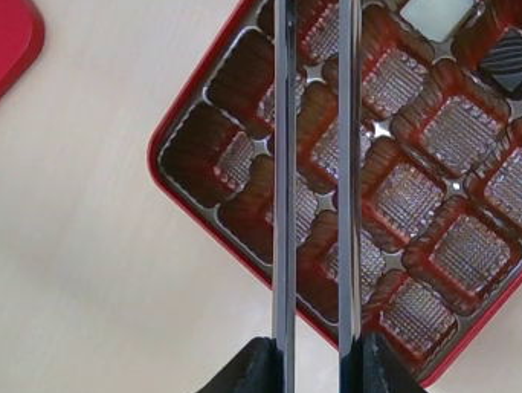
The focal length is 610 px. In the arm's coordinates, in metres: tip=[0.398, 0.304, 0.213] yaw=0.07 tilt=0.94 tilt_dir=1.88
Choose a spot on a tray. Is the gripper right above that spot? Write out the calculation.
Tray: at (478, 178)
Spot straight below the gripper: (432, 317)
Gap right in the picture ≈ 0.025 m
Gap up in the picture ≈ 0.068 m
Picture right, in the arm's axes = (cos(yaw), sin(yaw)) = (cos(0.07), sin(0.07)) = (0.998, 0.070)
Picture up, in the arm's axes = (-sin(yaw), cos(yaw)) = (-0.070, 0.998)
Move = gap right × picture right + gap up × picture up = 0.025 × (0.998, 0.070) + 0.068 × (-0.070, 0.998) = (0.020, 0.070) m
New position = tip + move = (0.398, 0.304) + (0.020, 0.070) = (0.418, 0.374) m
Distance to move = √(0.020² + 0.070²) = 0.073 m
Lined up (within 0.02 m)? 0.073 ≥ 0.02, so no
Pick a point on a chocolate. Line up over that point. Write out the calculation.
Chocolate: at (515, 66)
Spot straight below the gripper: (432, 317)
Gap right in the picture ≈ 0.044 m
Gap up in the picture ≈ 0.118 m
Picture right, in the arm's axes = (cos(yaw), sin(yaw)) = (cos(0.07), sin(0.07)) = (0.998, 0.070)
Picture up, in the arm's axes = (-sin(yaw), cos(yaw)) = (-0.070, 0.998)
Move = gap right × picture right + gap up × picture up = 0.044 × (0.998, 0.070) + 0.118 × (-0.070, 0.998) = (0.036, 0.121) m
New position = tip + move = (0.398, 0.304) + (0.036, 0.121) = (0.434, 0.425) m
Distance to move = √(0.036² + 0.121²) = 0.126 m
Lined up before moving (within 0.02 m)? 0.126 ≥ 0.02, so no
